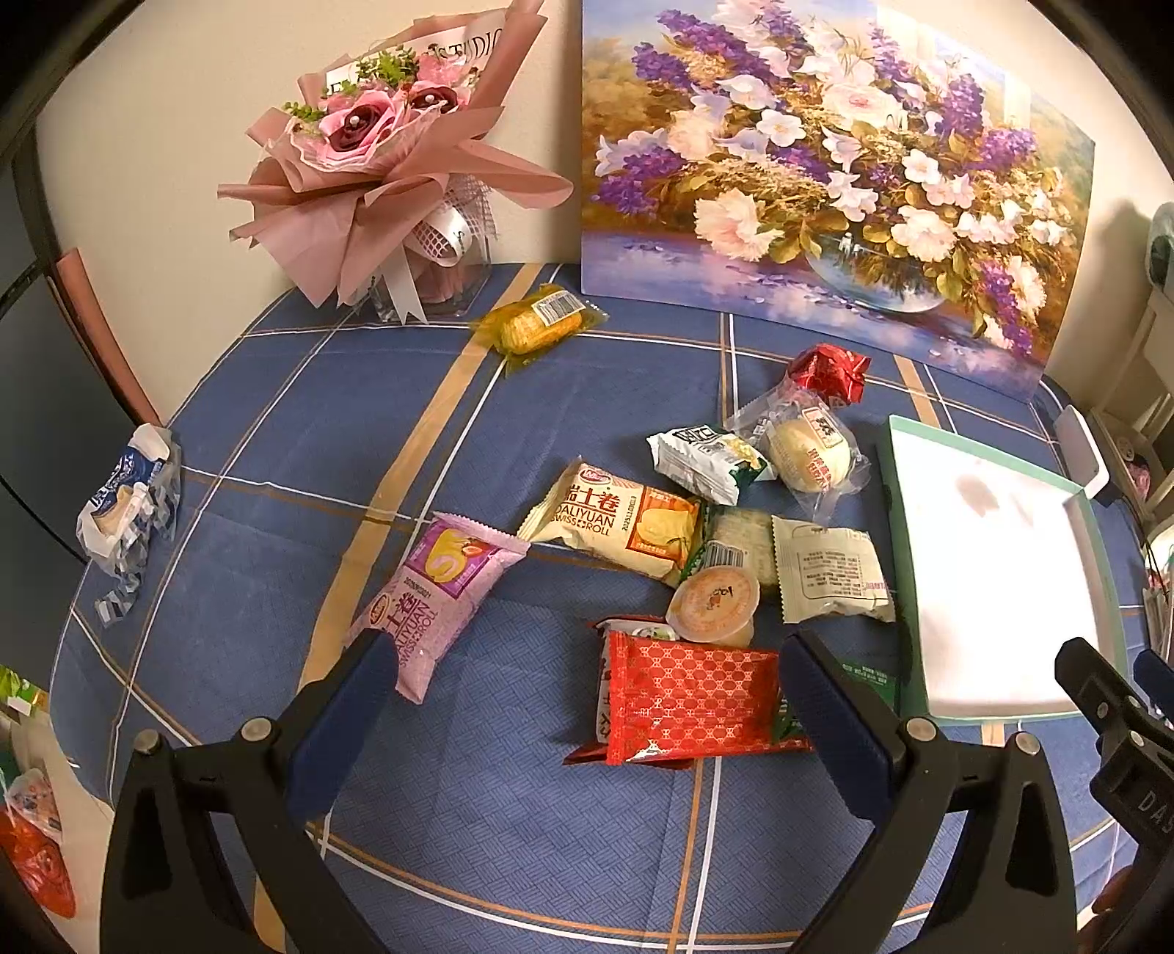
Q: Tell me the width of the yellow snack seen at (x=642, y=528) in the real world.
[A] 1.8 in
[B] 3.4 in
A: [A] 1.8 in
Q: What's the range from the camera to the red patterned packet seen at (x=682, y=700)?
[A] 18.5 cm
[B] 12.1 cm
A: [A] 18.5 cm
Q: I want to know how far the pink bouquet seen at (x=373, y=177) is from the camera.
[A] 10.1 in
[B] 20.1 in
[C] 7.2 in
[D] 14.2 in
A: [A] 10.1 in
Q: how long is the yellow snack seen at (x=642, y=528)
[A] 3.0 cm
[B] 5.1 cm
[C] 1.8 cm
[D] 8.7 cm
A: [D] 8.7 cm
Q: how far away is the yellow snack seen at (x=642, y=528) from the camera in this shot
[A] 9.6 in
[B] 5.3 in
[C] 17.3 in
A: [A] 9.6 in
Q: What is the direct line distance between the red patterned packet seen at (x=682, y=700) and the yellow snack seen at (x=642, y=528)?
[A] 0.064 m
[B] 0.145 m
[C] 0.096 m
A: [C] 0.096 m
